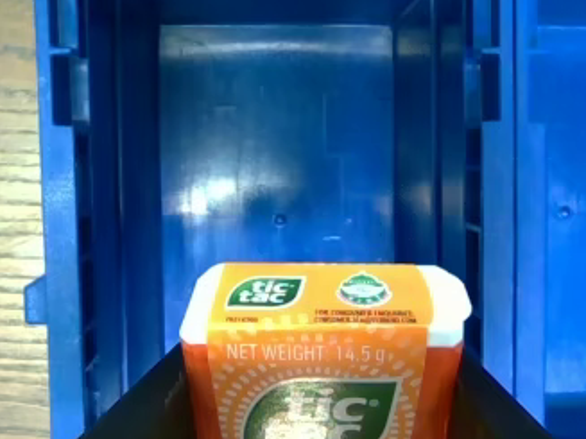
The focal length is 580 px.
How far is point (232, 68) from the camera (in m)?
0.198
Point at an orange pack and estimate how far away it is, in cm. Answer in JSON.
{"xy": [319, 341], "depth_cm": 7.3}
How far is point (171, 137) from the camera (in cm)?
19.8
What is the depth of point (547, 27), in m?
0.203
